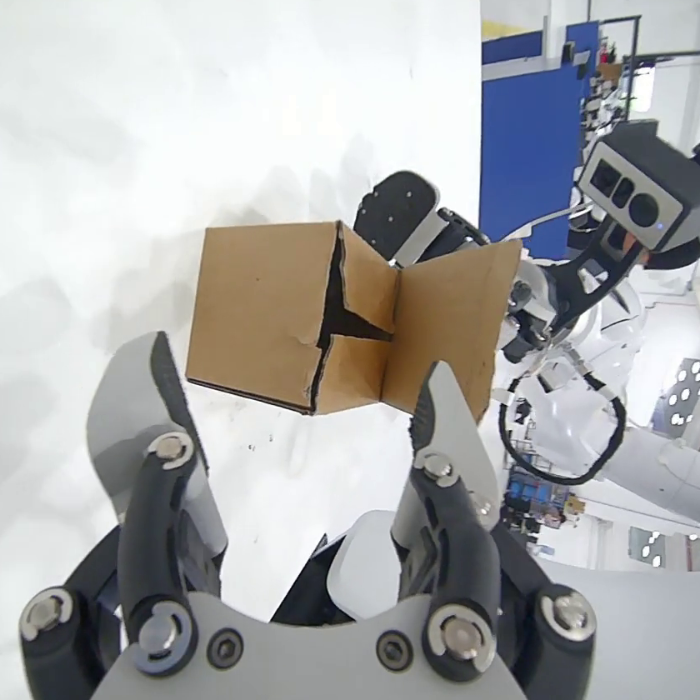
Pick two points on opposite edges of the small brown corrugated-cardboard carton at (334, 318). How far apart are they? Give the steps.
Real span ≈ 14.3 cm
Edge pixels: (196, 303), (497, 337)
Apparent span = √((497 − 196)² + (337 − 303)²) = 303 px
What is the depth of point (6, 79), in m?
0.126
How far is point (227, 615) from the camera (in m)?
0.063
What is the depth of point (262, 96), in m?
0.227
